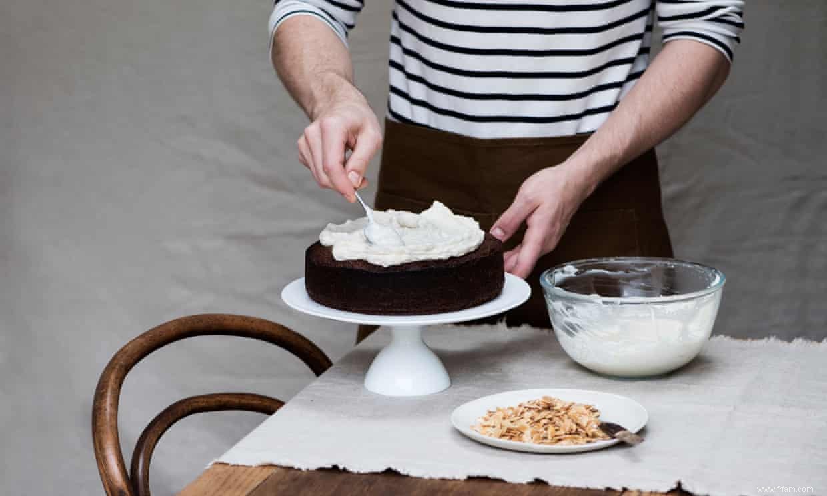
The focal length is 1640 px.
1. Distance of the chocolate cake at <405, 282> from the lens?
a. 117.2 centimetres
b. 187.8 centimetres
b
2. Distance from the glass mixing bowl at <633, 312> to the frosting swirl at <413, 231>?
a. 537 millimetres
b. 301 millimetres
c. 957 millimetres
b
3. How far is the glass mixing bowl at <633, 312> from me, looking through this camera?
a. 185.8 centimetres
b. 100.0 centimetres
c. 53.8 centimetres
a
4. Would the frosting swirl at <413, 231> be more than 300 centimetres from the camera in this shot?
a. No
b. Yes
a
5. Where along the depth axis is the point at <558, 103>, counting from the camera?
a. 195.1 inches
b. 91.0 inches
b
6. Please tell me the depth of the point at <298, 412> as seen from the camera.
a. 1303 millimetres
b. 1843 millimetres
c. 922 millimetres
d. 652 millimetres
b
